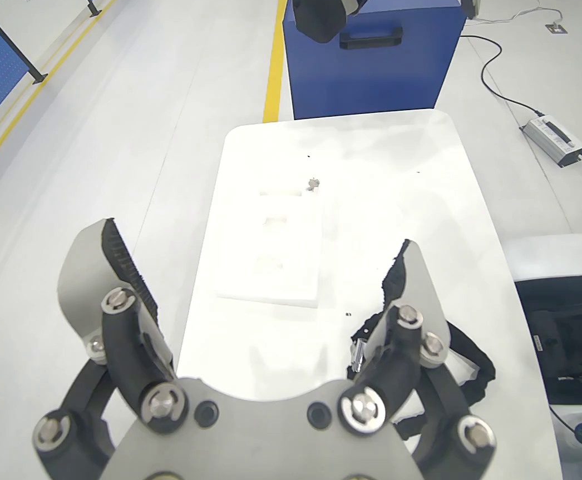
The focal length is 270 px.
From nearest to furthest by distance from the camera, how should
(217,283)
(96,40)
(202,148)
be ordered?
(217,283) → (202,148) → (96,40)

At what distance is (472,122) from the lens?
58.76 inches

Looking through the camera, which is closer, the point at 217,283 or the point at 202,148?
the point at 217,283

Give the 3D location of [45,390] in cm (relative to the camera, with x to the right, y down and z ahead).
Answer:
(-107.4, 67.1, 103.8)

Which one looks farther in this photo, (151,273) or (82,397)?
(151,273)

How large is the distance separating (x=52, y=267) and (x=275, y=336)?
152.6 cm

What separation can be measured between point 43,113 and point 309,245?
297.6cm

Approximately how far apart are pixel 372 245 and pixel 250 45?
227.6cm

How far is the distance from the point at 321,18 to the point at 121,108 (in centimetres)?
232.1

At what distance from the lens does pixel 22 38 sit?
2.19 meters

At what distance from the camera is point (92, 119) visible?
1898 mm

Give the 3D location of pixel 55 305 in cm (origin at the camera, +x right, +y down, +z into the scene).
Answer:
(-118.8, 33.7, 121.4)

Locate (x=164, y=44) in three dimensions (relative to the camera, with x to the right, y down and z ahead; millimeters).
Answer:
(-1190, -1866, 2287)

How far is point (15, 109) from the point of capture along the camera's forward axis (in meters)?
2.18

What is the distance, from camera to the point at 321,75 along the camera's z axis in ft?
2.28

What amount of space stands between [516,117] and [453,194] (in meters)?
1.39

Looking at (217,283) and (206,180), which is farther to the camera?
(206,180)

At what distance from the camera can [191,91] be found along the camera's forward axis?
187.3 cm

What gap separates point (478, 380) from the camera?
414mm

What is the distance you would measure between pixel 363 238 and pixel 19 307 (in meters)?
1.75

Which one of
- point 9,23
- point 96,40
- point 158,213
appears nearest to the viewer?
point 158,213

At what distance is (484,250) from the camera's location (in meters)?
0.52

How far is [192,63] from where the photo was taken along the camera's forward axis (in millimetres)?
2055
